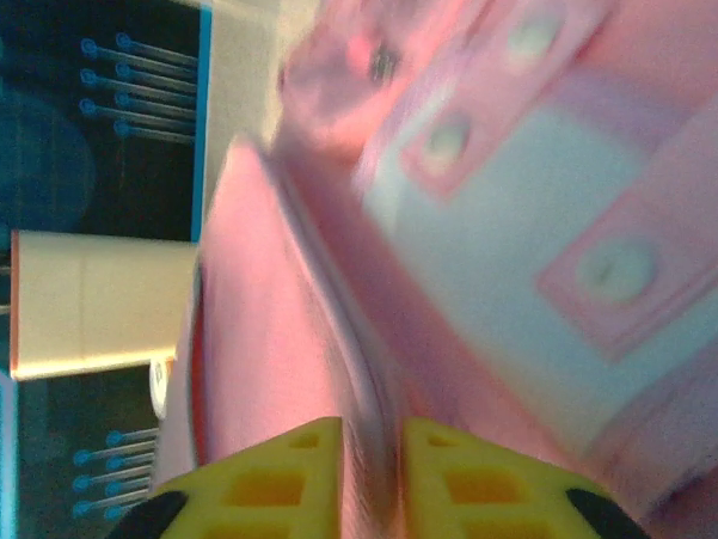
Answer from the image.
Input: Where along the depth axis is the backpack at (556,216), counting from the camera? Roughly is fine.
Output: I'd estimate 10 cm.
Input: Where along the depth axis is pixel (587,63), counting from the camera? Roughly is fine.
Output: I'd estimate 10 cm.
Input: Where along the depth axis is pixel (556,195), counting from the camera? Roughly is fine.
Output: I'd estimate 10 cm.
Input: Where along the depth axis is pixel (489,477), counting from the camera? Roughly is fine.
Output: I'd estimate 7 cm.
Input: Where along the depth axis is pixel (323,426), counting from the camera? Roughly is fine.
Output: I'd estimate 8 cm.
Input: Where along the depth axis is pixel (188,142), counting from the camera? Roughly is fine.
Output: I'd estimate 66 cm.
